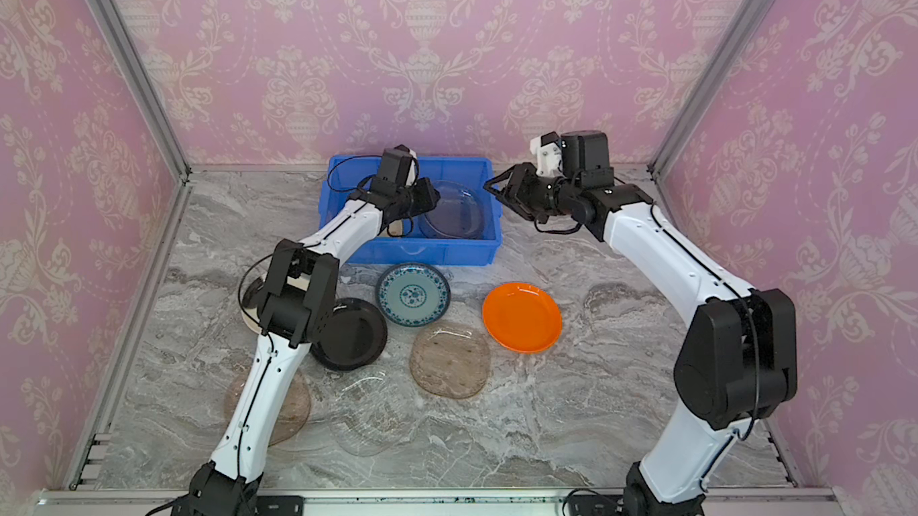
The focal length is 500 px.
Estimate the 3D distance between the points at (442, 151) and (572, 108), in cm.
31.5
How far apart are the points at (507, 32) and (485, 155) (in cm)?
33.6
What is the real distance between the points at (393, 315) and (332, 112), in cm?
48.7
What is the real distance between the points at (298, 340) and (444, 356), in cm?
34.7
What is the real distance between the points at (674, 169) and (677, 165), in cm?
1.4
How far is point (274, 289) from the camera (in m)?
0.691
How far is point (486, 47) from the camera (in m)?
1.018
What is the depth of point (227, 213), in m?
1.155
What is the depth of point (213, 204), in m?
1.171
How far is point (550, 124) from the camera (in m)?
1.175
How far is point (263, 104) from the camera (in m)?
1.132
